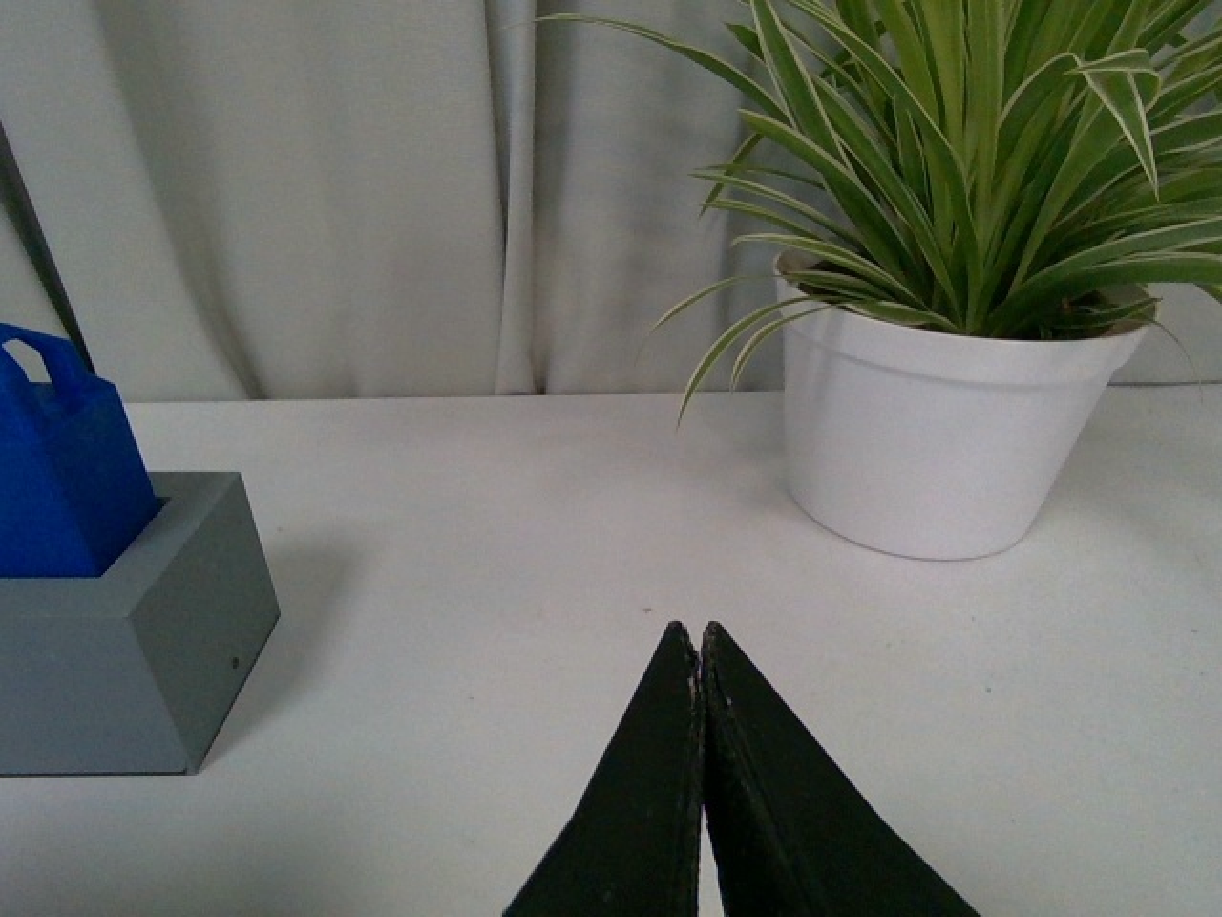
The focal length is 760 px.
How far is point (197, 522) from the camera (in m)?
0.290
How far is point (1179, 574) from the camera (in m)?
0.399
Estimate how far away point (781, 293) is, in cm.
38.2
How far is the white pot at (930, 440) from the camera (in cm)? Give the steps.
True span: about 14.3 cm
Edges: (785, 428), (1072, 446)
Span in pixels = sqrt((1072 - 785)^2 + (446 - 428)^2) = 288 px
Distance = focal length * true span / span in pixels = 760 * 14.3 / 288 = 37.7 cm
